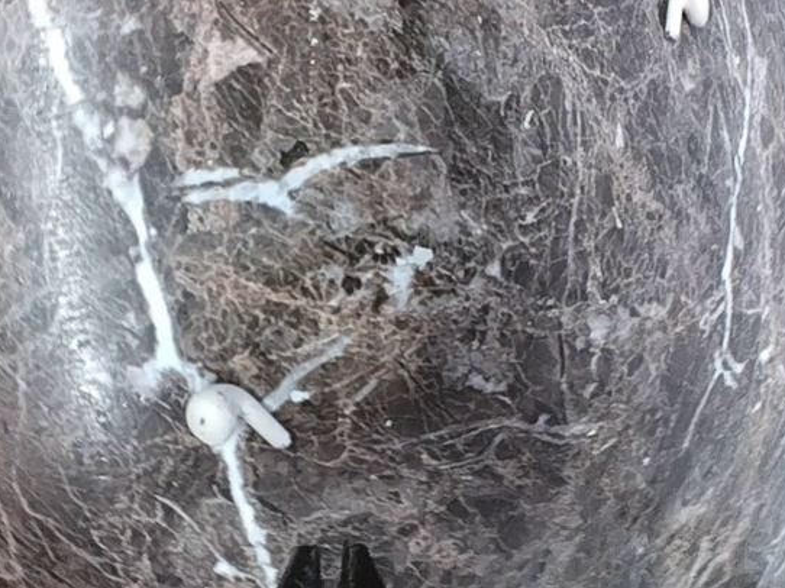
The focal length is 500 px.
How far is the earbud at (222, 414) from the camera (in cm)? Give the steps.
Physical span ≈ 2.5 cm
Opposite edges: (185, 414), (271, 416)
Apparent span = √((271 - 185)² + (416 - 414)²) = 86 px
Depth = focal length · physical span / apparent span = 500 · 2.5 / 86 = 14.5 cm
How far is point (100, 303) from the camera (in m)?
0.128
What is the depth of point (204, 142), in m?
0.125
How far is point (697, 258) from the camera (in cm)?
16.6
